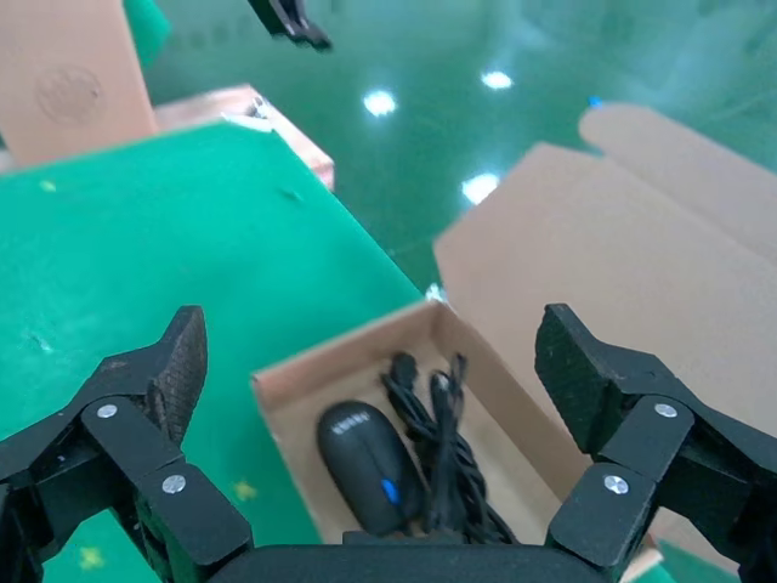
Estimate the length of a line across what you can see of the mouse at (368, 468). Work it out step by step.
Real span ≈ 5.8 cm
Opposite edges: (337, 486), (406, 448)
Apparent span = √((406 - 337)² + (486 - 448)²) = 79 px
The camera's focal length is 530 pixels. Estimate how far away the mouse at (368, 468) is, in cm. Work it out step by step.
Distance = focal length × real span / apparent span = 530 × 5.8 / 79 = 38.9 cm
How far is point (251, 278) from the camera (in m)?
0.576
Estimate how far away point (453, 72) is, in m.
2.250
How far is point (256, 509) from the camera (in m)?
0.398
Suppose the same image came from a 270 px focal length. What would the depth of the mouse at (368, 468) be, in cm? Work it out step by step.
Distance = focal length × real span / apparent span = 270 × 5.8 / 79 = 19.8 cm
